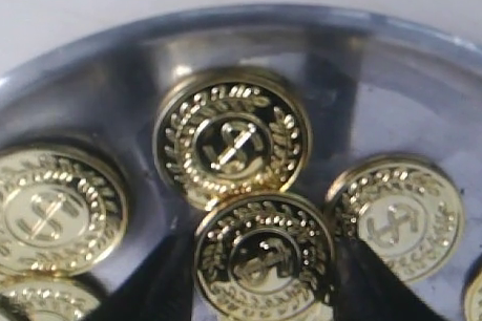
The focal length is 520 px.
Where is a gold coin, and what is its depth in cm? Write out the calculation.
Position in the image: (231, 131)
Opposite edges: (154, 154), (305, 114)
Apparent size = sqrt((305 - 154)^2 + (154 - 114)^2) = 156 px
Actual size: about 3.5 cm
Depth = focal length * actual size / apparent size = 520 * 3.5 / 156 = 11.7 cm
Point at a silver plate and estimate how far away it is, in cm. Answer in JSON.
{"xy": [388, 84], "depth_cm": 11.4}
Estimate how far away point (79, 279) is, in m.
0.122
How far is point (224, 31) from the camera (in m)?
0.106
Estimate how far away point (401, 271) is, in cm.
13.0
